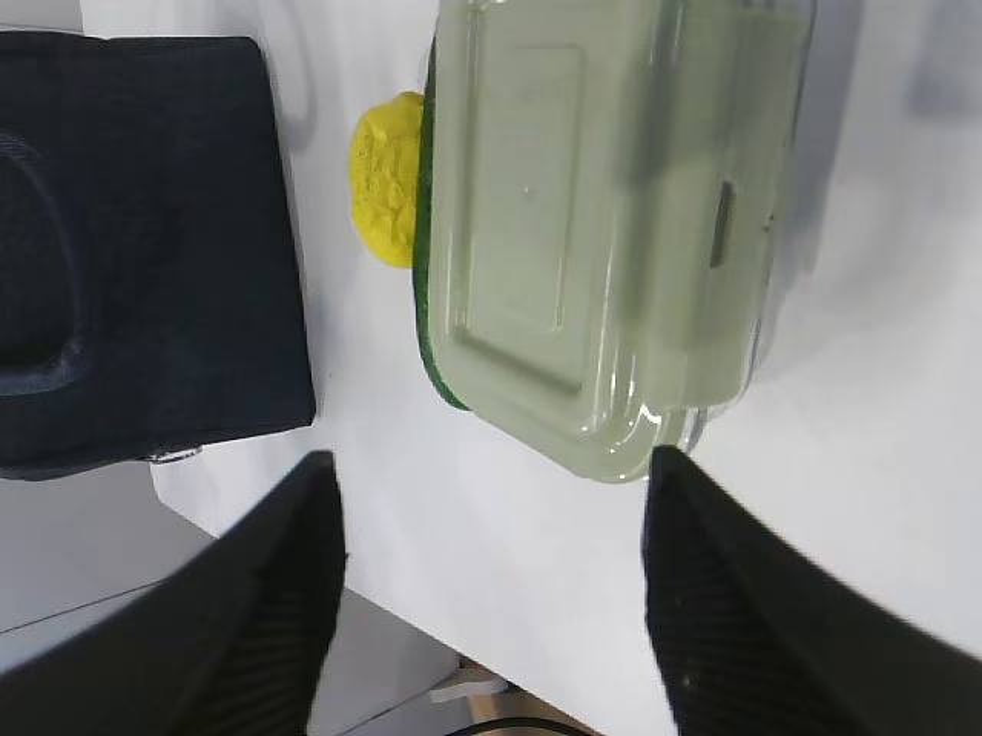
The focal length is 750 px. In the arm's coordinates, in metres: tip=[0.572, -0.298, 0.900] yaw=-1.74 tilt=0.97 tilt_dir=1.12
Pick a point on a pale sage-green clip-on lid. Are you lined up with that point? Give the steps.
Pale sage-green clip-on lid: at (611, 152)
Spot straight below the gripper: (872, 383)
Offset right in the picture: about -0.031 m
Offset up in the picture: about 0.057 m
Picture right, in the arm's axes = (cos(yaw), sin(yaw)) = (cos(-1.74), sin(-1.74)) = (-0.168, -0.986)
Picture up, in the arm's axes = (-sin(yaw), cos(yaw)) = (0.986, -0.168)
Move = offset right * picture right + offset up * picture up = -0.031 * (-0.168, -0.986) + 0.057 * (0.986, -0.168) = (0.061, 0.021) m
Target = tip + move = (0.572, -0.298) + (0.061, 0.021) = (0.633, -0.277) m
Length of the move = sqrt(0.061^2 + 0.021^2) = 0.065 m
Lined up (within 0.02 m)? 0.065 >= 0.02, so no
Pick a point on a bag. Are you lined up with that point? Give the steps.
Bag: at (151, 305)
Spot straight below the gripper: (872, 383)
Offset right in the picture: about -0.329 m
Offset up in the picture: about -0.012 m, after correcting for the viewing angle (in raw pixels, the point is above the landing spot)
Picture right, in the arm's axes = (cos(yaw), sin(yaw)) = (cos(-1.74), sin(-1.74)) = (-0.168, -0.986)
Picture up, in the arm's axes = (-sin(yaw), cos(yaw)) = (0.986, -0.168)
Move = offset right * picture right + offset up * picture up = -0.329 * (-0.168, -0.986) + (-0.012) * (0.986, -0.168) = (0.043, 0.326) m
Target = tip + move = (0.572, -0.298) + (0.043, 0.326) = (0.615, 0.028) m
Length of the move = sqrt(0.043^2 + 0.326^2) = 0.329 m
Lined up (within 0.02 m)? 0.329 >= 0.02, so no
